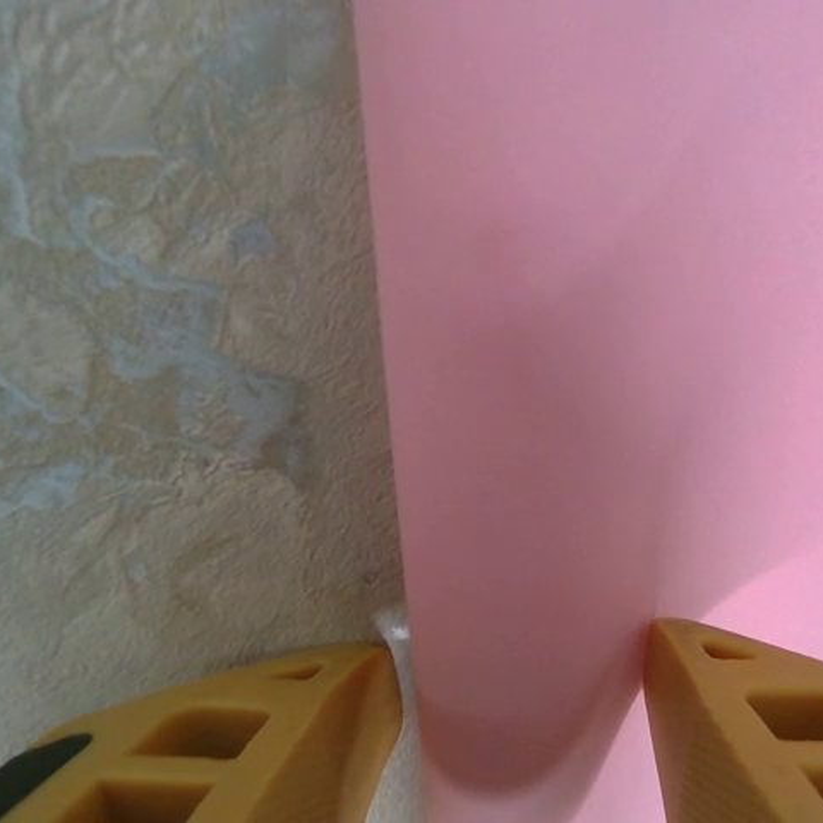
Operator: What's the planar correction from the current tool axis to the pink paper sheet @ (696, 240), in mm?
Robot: right by 22 and up by 56
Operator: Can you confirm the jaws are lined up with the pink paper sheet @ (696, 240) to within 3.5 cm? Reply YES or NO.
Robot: NO
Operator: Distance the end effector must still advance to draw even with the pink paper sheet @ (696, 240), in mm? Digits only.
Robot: 7
